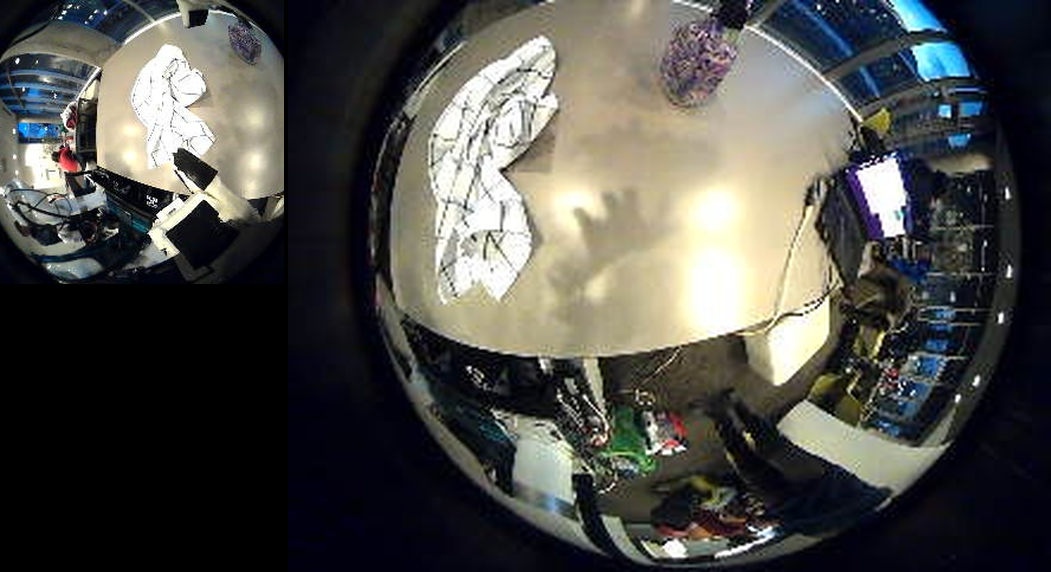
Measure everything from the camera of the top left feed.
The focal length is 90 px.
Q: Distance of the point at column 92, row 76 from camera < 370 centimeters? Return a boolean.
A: true
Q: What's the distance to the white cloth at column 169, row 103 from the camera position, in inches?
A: 10 inches
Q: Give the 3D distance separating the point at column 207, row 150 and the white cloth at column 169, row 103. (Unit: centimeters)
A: 17 centimeters
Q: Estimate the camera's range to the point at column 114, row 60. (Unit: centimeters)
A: 54 centimeters
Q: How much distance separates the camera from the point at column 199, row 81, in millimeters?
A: 153 millimeters
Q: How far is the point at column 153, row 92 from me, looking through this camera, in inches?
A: 10 inches
